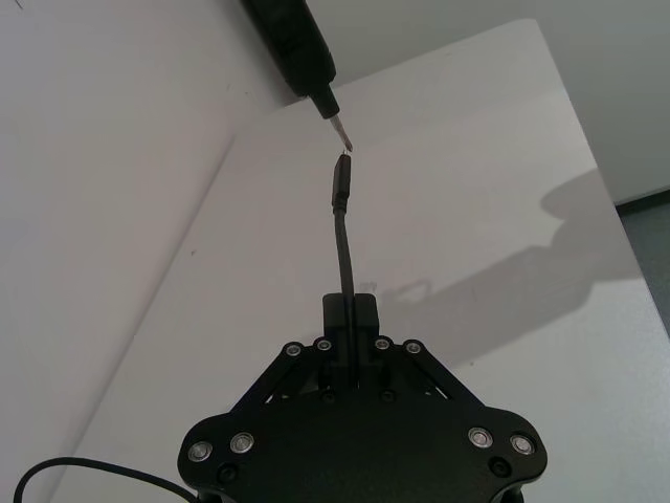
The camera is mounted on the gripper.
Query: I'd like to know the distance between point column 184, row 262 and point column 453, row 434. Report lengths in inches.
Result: About 18.5 inches.
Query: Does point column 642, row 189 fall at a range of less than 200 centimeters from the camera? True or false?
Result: true
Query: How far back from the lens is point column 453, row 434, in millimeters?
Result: 113 millimeters, roughly.
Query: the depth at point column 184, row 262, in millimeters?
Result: I'd say 525 millimeters.
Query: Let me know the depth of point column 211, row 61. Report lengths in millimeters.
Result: It's roughly 775 millimeters from the lens.
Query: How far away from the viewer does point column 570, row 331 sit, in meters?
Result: Somewhere near 0.286 meters.
